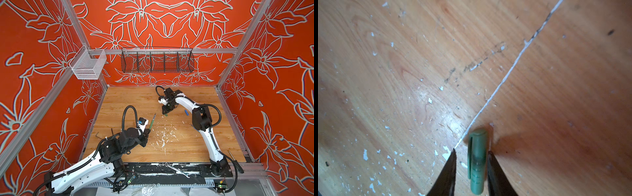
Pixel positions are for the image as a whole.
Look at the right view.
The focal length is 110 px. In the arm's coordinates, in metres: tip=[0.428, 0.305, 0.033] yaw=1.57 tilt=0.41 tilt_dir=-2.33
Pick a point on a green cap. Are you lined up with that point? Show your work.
Green cap: pixel (477, 161)
Going straight down, the gripper lands at: (470, 156)
Gap right in the picture ≈ 0.006 m
Gap up in the picture ≈ -0.003 m
Picture right, in the arm's axes = (cos(yaw), sin(yaw)) = (cos(1.57), sin(1.57)) = (0.001, 1.000)
Picture up, in the arm's axes = (-sin(yaw), cos(yaw)) = (-1.000, 0.001)
Move = gap right · picture right + gap up · picture up = 0.006 · (0.001, 1.000) + (-0.003) · (-1.000, 0.001) = (0.003, 0.006) m
New position = tip + move = (0.428, 0.305) + (0.003, 0.006) = (0.431, 0.311) m
Length of the move = √(0.003² + 0.006²) = 0.007 m
Lined up (within 0.02 m)? 0.007 < 0.02, so yes
